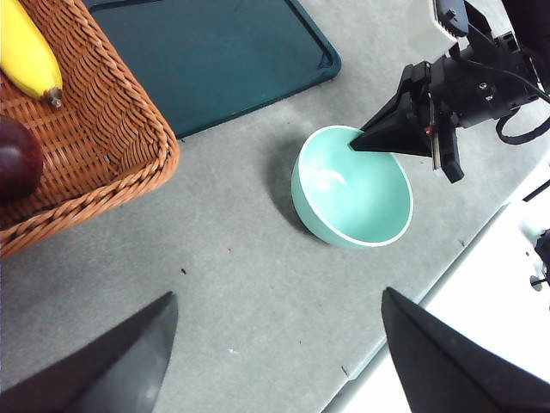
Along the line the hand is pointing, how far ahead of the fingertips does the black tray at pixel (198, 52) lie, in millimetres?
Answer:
roughly 330 millimetres
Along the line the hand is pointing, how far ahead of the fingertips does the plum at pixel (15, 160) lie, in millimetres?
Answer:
roughly 126 millimetres
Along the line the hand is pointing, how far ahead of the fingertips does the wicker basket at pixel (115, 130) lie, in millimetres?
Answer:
roughly 199 millimetres
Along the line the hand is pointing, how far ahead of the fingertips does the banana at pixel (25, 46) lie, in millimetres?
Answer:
roughly 197 millimetres
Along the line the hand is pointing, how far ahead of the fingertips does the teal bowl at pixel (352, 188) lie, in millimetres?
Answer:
roughly 285 millimetres
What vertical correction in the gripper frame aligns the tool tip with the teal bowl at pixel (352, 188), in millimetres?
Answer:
54 millimetres down
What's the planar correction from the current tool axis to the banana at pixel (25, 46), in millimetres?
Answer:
184 millimetres to the left, 81 millimetres up
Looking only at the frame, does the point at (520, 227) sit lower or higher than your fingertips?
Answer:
higher
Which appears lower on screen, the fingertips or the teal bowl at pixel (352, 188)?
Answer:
the fingertips
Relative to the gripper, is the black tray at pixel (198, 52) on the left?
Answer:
yes
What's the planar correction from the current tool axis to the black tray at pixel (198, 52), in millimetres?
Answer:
86 millimetres to the left, 79 millimetres up
